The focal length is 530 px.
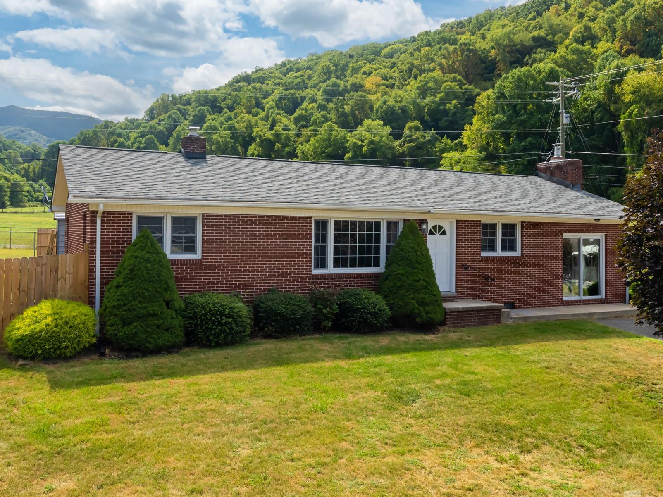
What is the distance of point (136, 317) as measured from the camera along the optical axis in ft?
32.3

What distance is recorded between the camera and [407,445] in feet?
20.5

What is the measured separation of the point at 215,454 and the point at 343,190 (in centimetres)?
958

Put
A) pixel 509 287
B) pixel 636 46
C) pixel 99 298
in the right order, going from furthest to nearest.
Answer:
pixel 636 46
pixel 509 287
pixel 99 298

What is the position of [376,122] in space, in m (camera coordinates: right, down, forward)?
(5.03, -14.20, 59.26)

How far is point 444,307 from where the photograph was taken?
13223 millimetres

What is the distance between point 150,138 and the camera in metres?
67.3

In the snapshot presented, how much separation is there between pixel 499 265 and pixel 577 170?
8053 millimetres

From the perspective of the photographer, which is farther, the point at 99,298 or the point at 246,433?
the point at 99,298

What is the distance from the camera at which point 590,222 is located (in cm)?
1670

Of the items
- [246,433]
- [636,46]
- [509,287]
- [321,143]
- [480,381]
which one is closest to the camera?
[246,433]

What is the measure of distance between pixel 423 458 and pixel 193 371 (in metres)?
4.53

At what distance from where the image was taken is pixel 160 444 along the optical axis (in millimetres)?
6073

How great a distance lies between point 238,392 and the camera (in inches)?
310

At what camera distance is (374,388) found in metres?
8.23

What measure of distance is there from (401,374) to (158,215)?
6329 mm

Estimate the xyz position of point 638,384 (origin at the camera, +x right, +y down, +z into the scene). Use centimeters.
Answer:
(512, 227, 873)

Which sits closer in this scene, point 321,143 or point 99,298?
point 99,298

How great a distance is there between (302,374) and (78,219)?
7901mm

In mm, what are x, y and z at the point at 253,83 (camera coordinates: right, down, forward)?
(-10754, -22768, 73087)

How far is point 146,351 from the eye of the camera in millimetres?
9903

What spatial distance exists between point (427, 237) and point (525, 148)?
33.2 metres

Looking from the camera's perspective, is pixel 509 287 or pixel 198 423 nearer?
pixel 198 423
